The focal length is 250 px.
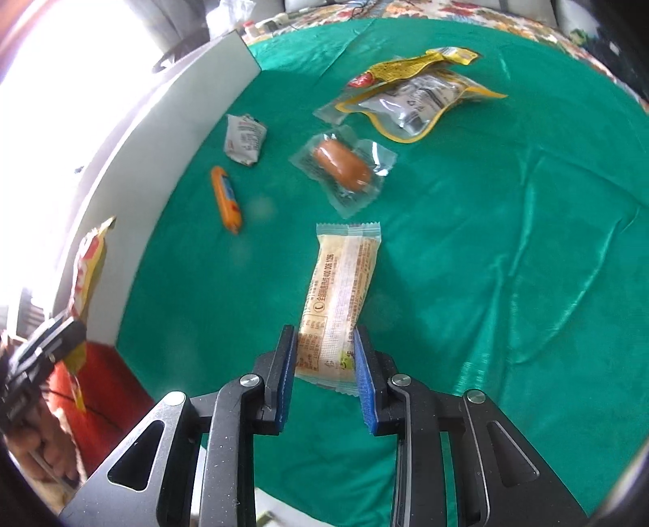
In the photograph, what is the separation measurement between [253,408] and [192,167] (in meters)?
0.321

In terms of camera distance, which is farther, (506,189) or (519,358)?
(506,189)

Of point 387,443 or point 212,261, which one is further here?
point 212,261

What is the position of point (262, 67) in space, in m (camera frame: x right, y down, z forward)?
(-0.109, -0.374, 0.344)

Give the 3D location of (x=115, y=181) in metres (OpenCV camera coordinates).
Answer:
(-0.226, -0.097, 0.195)

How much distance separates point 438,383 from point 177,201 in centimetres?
32.7

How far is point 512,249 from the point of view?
5.17 inches

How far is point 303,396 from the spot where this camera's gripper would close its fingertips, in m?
0.052

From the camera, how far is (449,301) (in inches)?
5.43

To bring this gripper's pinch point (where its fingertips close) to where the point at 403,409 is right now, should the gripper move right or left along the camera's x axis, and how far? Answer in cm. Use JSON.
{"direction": "right", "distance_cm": 2.5}

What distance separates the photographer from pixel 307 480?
126 mm

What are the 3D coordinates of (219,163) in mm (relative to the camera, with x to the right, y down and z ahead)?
(-121, -126, 263)

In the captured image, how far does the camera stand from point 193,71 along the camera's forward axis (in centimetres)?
22.6

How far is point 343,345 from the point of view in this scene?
0.366ft

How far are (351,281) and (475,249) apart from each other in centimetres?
8.6

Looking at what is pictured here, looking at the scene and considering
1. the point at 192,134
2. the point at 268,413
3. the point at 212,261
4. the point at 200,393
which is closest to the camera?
the point at 268,413

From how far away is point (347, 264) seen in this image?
0.147 m

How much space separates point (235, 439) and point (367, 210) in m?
0.162

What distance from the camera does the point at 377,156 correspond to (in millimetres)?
187

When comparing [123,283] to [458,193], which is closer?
[458,193]

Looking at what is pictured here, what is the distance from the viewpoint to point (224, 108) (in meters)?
0.302

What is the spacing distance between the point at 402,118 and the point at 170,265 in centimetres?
26.5

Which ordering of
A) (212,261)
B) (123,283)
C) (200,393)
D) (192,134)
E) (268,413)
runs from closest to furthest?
(268,413)
(200,393)
(212,261)
(123,283)
(192,134)

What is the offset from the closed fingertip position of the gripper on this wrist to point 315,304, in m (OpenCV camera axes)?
(-0.004, -0.018, 0.005)

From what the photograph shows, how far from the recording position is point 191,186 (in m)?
0.269

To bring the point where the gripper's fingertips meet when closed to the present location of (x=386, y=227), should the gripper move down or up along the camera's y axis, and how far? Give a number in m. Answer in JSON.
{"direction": "up", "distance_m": 0.066}

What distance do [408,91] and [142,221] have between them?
31.9 cm
